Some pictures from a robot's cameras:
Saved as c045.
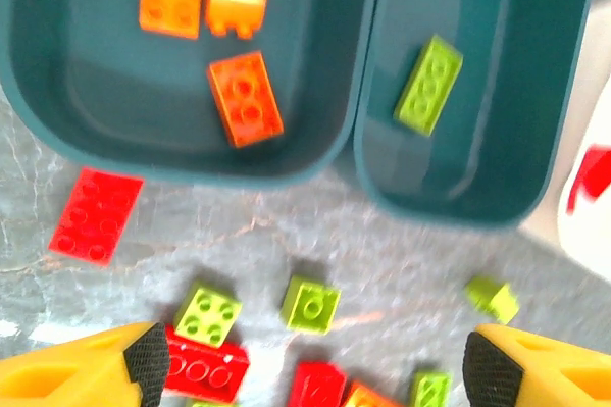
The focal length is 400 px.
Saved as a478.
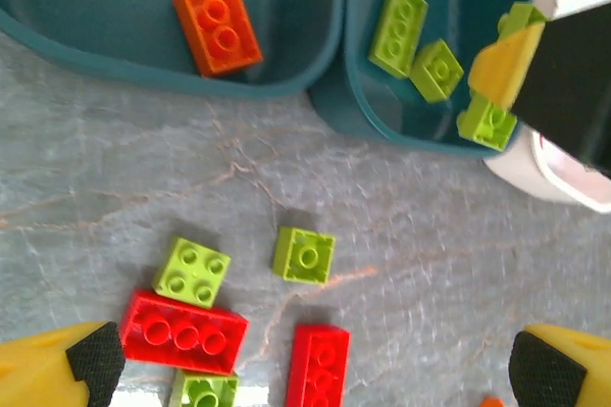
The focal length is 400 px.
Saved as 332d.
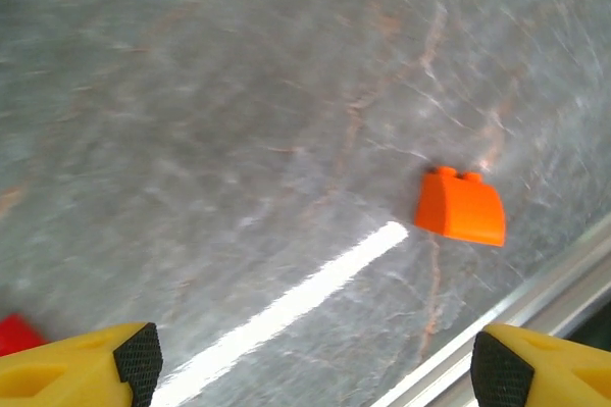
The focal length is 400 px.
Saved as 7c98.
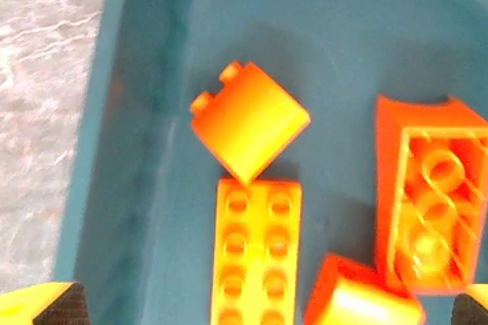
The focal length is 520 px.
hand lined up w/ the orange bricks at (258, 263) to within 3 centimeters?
nope
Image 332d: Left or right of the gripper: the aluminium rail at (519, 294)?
Hmm, right.
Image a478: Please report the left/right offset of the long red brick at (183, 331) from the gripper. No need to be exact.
7 centimeters to the left, roughly.
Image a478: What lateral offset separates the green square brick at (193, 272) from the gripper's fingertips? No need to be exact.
That's 7 centimeters to the left.
